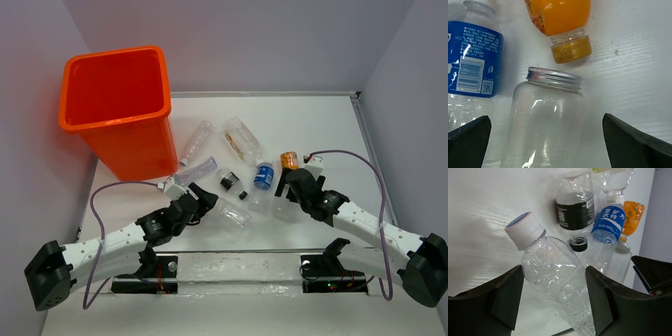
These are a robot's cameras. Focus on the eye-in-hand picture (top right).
In the photo, the orange bottle near 559,9 is found to the right of the gripper.
The blue-labelled bottle near 468,58 lies roughly 9.6 cm from the fingertips.
The camera is separated from the orange bottle near 559,9 by 16.8 cm.
